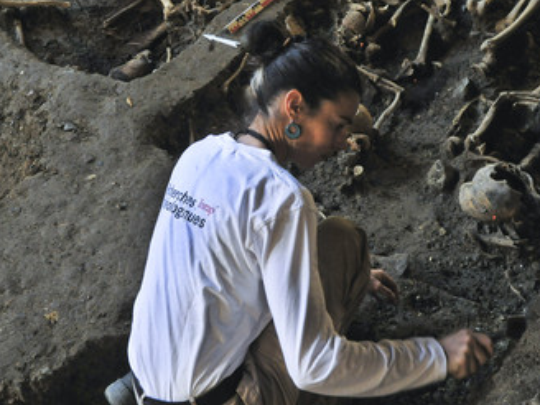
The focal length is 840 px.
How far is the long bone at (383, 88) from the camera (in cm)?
419.1
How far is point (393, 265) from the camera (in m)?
3.260
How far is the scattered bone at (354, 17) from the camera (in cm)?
447.7
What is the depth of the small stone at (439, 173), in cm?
359.6
